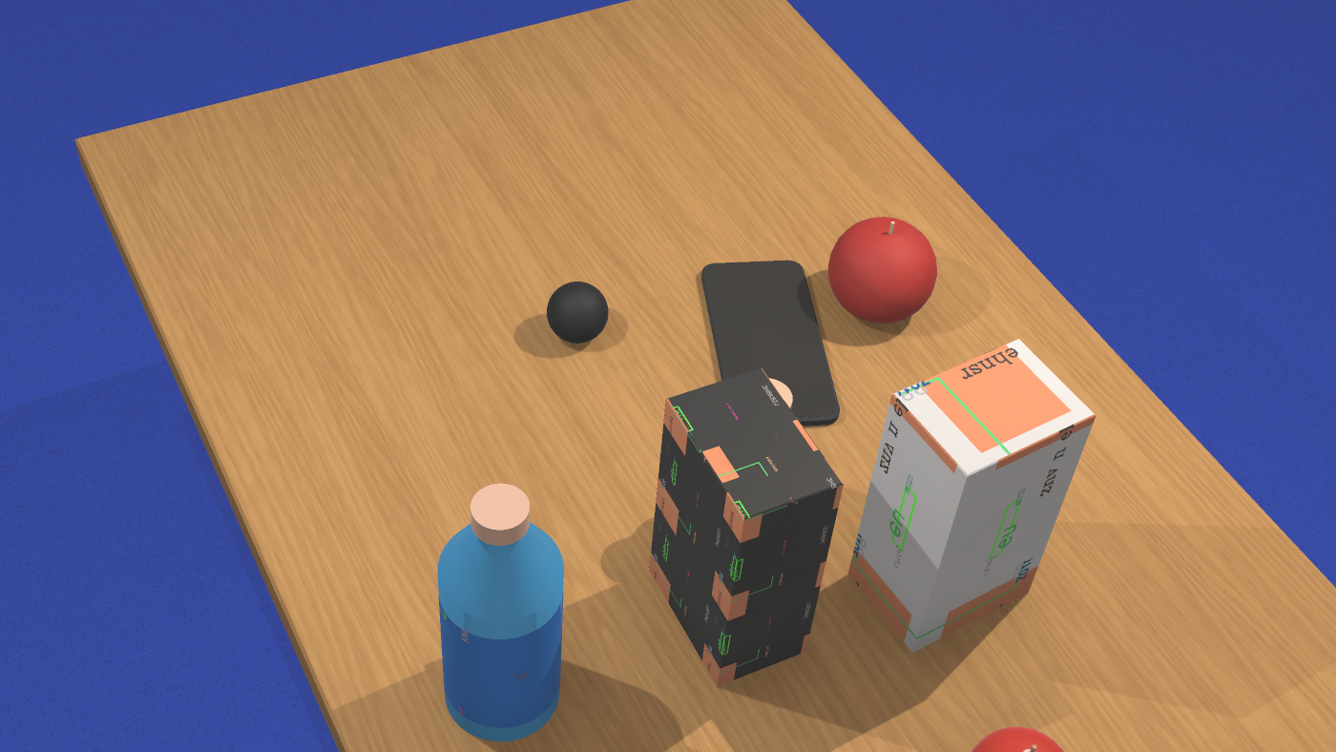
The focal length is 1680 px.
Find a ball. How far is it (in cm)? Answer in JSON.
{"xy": [577, 312], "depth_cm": 114.1}
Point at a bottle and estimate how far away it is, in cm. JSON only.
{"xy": [501, 618], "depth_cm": 86.7}
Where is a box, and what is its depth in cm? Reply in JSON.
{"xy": [967, 491], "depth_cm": 90.4}
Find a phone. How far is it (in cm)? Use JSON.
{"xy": [771, 332], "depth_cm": 118.0}
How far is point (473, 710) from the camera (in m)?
0.936
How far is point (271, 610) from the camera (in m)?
2.082
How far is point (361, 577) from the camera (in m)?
1.026
